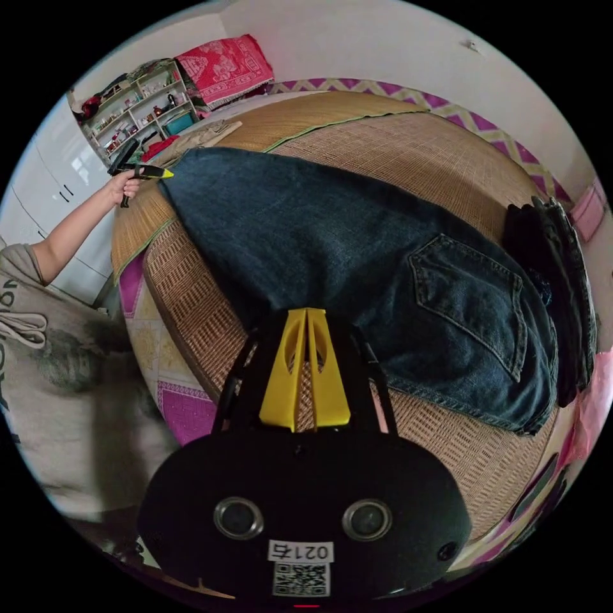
From where the camera sits, does the surface at (289, 171) lie nearer than the surface at (463, 385)? (Y/N) Answer: N
How far does the surface at (256, 240) lie from the point of view of this shot? Answer in a sentence. Answer: Along the camera's viewing axis, the surface at (256, 240) is 34.7 cm out.
depth from camera for the surface at (343, 298)
Answer in a sentence. Answer: The image puts the surface at (343, 298) at a depth of 27.1 cm.
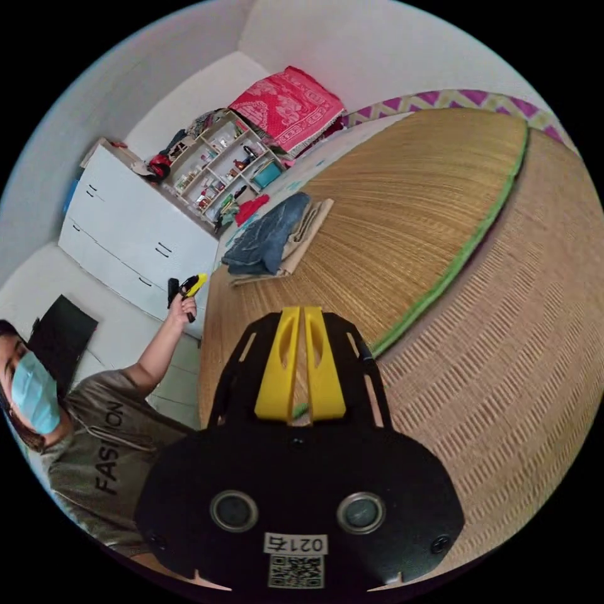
From where the camera sits, does the surface at (259, 171) lie nearer than the surface at (330, 414)? (Y/N) Answer: N
How far does the surface at (277, 440) lie from the point of view of this shot? Answer in a sentence. Answer: Along the camera's viewing axis, the surface at (277, 440) is 4.5 cm out.
depth from camera for the surface at (315, 430)
Answer in a sentence. Answer: The image puts the surface at (315, 430) at a depth of 4.8 cm.
